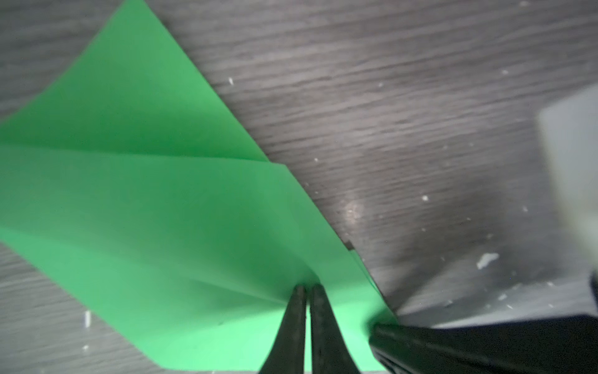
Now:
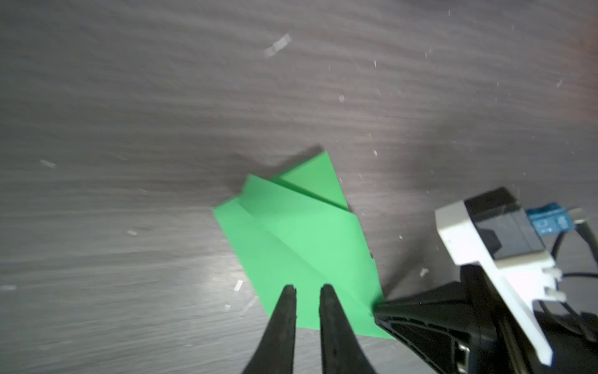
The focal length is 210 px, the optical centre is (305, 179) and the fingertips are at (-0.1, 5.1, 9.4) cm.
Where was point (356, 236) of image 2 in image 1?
[294, 208]
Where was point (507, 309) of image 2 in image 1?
out of view
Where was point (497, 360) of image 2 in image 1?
out of view
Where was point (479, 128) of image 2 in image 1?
out of view
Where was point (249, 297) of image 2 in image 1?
[111, 334]
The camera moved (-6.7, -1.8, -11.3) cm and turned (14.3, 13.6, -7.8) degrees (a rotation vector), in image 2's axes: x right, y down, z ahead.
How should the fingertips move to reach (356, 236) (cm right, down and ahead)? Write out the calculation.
Same point in image 1: (294, 208)
Lens distortion: small
Without the rotation = (294, 208) rotated by (-14.3, -13.6, 7.8) degrees = (231, 262)
Parallax in x = 231 - 356 = -125 px
Pixels from centre = 231 - 305 = -74 px
Depth = (focal length * move right - pixels from centre * move ahead) / parallax = (210 * (-6.7) - (-74) * (-11.3)) / (-125) = (-1407 - 836.2) / (-125) = -2243.2 / (-125) = 17.9 cm
Right of the camera: about 4.4 cm
Down from the camera: about 4.6 cm
Offset = (right, down, depth) - fingertips = (4.4, 4.6, 17.9) - (-0.1, 5.1, 9.4) = (4.5, -0.5, 8.5) cm
If I closed now, would that point be between the fingertips? no
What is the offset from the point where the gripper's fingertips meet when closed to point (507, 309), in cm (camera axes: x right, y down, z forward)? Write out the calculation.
Same point in image 1: out of view, so can't triangulate
Depth: about 14.9 cm
Right of the camera: about 14.4 cm
Down from the camera: about 8.8 cm
Offset = (right, down, depth) - fingertips = (14.4, 8.8, 14.9) - (-0.1, 5.1, 9.4) = (14.5, 3.7, 5.5) cm
If I closed now, would that point be between the fingertips? no
